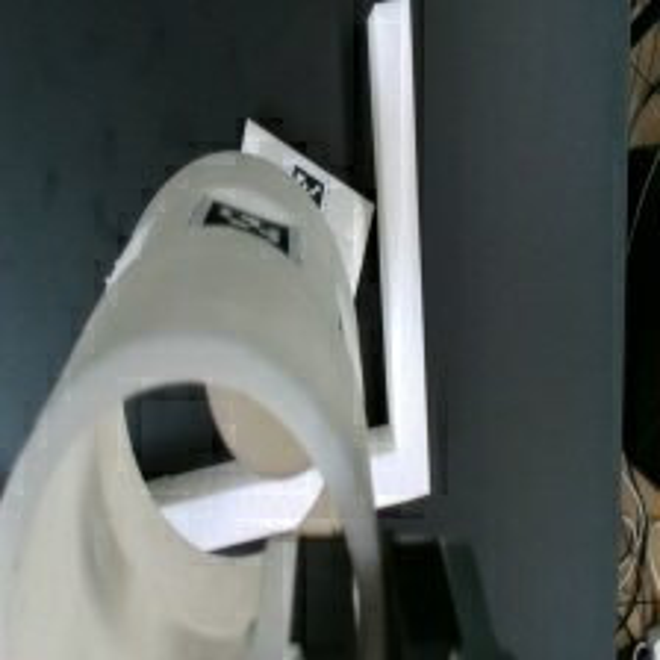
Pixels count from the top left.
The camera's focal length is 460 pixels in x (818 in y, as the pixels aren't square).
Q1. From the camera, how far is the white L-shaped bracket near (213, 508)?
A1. approx. 29.3 cm

